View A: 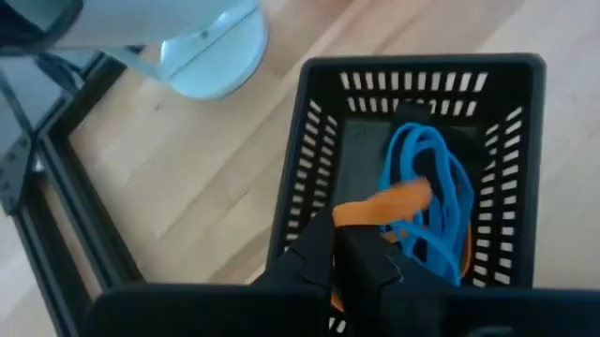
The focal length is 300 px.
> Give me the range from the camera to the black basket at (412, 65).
approximately 5.9 inches
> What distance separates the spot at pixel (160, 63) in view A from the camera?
approximately 10.2 inches
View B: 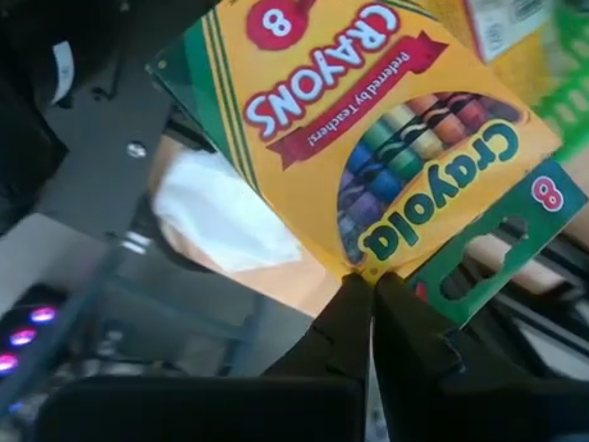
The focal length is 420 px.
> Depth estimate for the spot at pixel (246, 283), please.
approximately 14.1 inches
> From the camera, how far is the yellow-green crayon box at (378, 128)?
approximately 3.9 inches
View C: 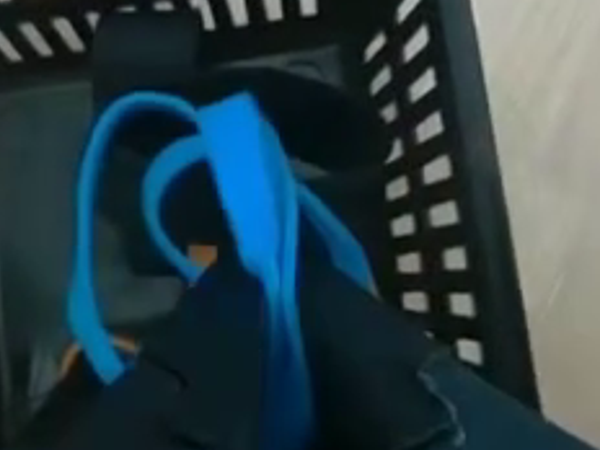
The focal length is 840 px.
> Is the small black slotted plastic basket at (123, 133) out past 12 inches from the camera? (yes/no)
no
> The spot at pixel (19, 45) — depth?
approximately 6.3 inches
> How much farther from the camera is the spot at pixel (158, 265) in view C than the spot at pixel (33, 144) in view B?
1.5 inches
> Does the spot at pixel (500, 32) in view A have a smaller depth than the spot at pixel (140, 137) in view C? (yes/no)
no
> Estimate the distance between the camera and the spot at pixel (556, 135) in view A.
approximately 6.6 inches
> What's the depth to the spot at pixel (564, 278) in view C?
approximately 6.8 inches
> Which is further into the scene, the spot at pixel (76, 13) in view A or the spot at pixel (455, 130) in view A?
the spot at pixel (455, 130) in view A
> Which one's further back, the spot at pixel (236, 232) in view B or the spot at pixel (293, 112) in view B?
the spot at pixel (236, 232) in view B
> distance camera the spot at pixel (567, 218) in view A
approximately 6.3 inches
